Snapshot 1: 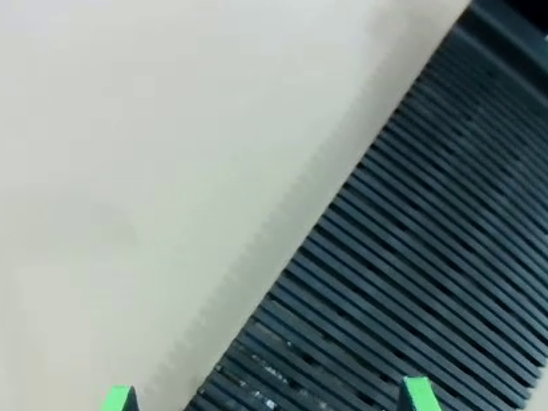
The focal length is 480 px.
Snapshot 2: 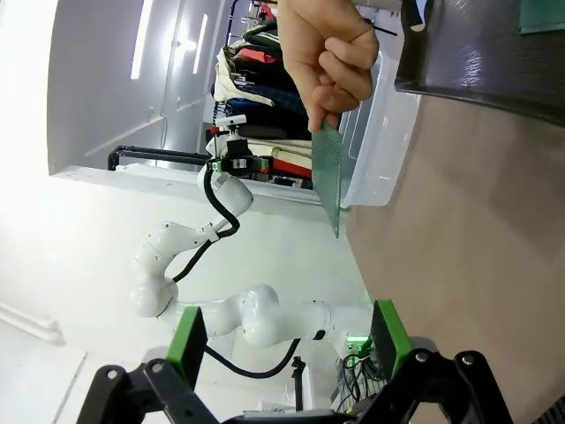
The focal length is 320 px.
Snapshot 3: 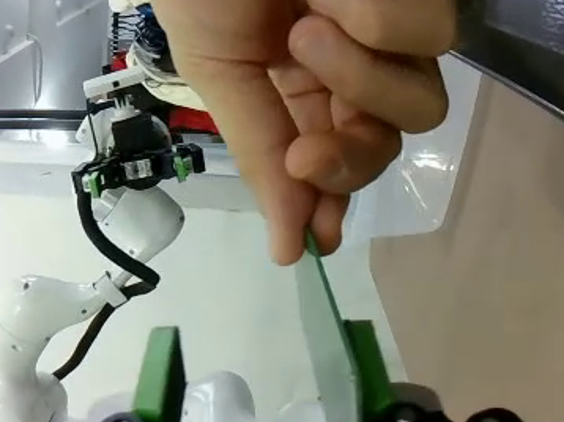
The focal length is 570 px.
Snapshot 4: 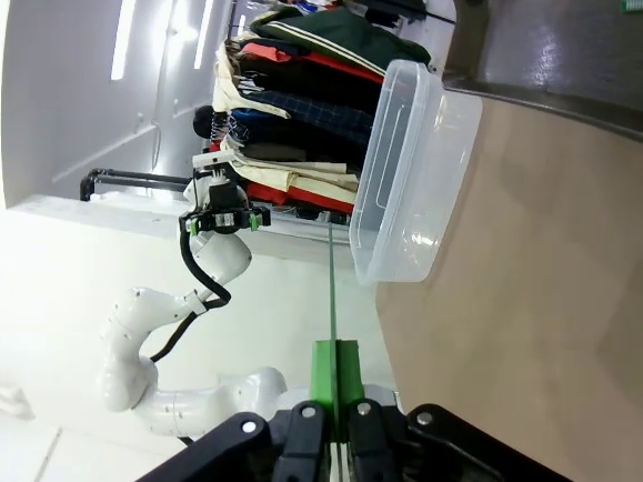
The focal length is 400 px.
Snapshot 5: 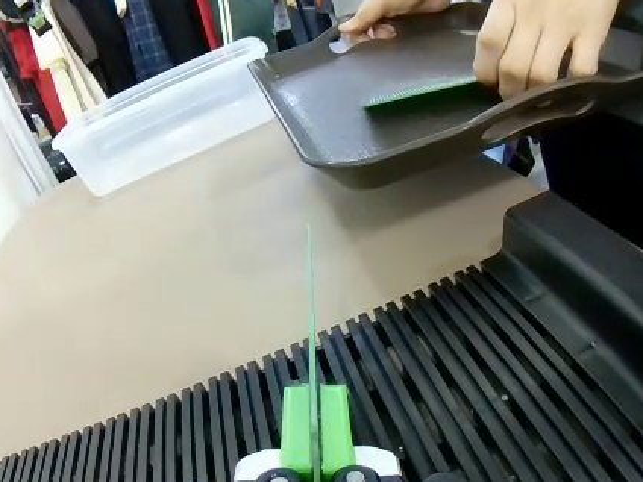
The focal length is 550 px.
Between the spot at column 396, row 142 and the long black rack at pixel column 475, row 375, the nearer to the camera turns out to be the long black rack at pixel column 475, row 375.
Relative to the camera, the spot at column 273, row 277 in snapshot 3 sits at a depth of seventy-seven inches.
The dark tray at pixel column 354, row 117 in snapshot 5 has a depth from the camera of seventeen inches.
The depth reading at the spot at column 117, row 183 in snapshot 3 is twenty-five inches.
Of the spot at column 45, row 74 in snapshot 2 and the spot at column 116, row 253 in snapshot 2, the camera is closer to the spot at column 45, row 74 in snapshot 2.
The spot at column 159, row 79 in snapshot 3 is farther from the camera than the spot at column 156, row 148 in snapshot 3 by forty-two inches.
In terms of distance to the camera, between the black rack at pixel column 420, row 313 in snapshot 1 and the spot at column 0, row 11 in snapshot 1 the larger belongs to the spot at column 0, row 11 in snapshot 1.
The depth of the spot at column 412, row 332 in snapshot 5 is ten inches.
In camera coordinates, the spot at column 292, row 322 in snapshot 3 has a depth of eighty-one inches.
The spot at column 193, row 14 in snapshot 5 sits sixty-eight inches from the camera.
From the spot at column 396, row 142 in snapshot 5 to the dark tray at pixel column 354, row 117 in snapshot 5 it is three inches.
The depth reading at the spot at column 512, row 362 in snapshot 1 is ten inches.
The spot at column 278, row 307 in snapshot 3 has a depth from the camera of eighty inches.
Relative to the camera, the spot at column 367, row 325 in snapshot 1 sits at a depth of ten inches.
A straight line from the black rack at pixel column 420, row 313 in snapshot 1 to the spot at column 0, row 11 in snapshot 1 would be fifteen inches long.
